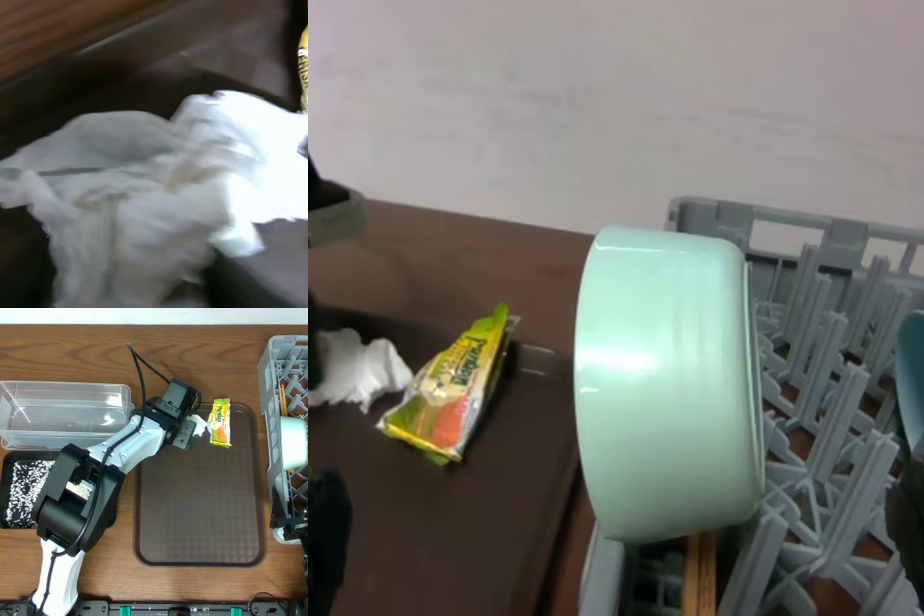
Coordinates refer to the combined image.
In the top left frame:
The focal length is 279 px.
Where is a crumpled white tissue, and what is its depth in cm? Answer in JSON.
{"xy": [154, 188], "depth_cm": 8.0}
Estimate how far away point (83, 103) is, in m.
0.102
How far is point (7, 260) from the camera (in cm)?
10.0
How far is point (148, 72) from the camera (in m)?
0.102
